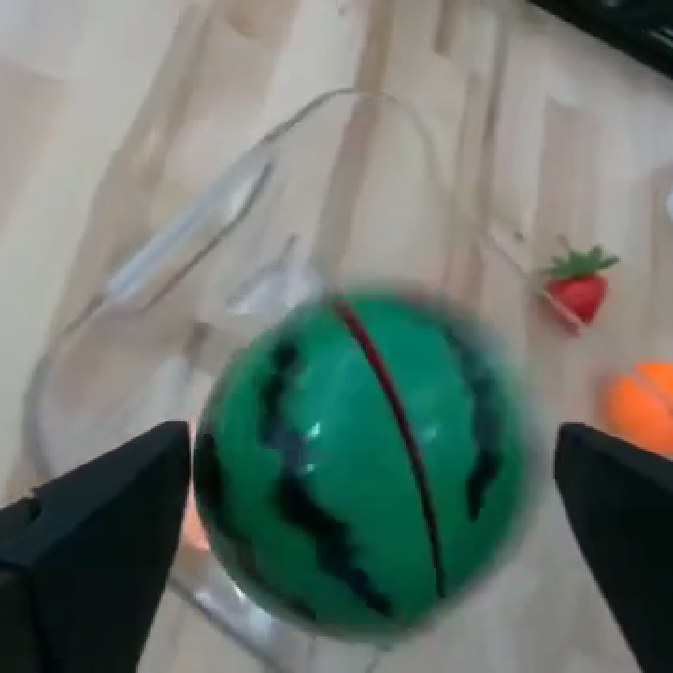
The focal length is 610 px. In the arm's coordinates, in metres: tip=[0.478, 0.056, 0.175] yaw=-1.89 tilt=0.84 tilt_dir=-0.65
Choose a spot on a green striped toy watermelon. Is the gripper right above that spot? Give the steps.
Green striped toy watermelon: at (361, 458)
Spot straight below the gripper: (376, 447)
Error right in the picture ≈ -0.010 m
Error up in the picture ≈ -0.006 m
Picture right, in the arm's axes = (cos(yaw), sin(yaw)) = (cos(-1.89), sin(-1.89)) = (-0.314, -0.949)
Picture up, in the arm's axes = (-sin(yaw), cos(yaw)) = (0.949, -0.314)
Move = error right * picture right + error up * picture up = -0.010 * (-0.314, -0.949) + (-0.006) * (0.949, -0.314) = (-0.003, 0.011) m
New position = tip + move = (0.478, 0.056) + (-0.003, 0.011) = (0.475, 0.067) m
Length of the move = sqrt((-0.003)^2 + 0.011^2) = 0.011 m
Lined up (within 0.02 m)? 0.011 < 0.02, so yes
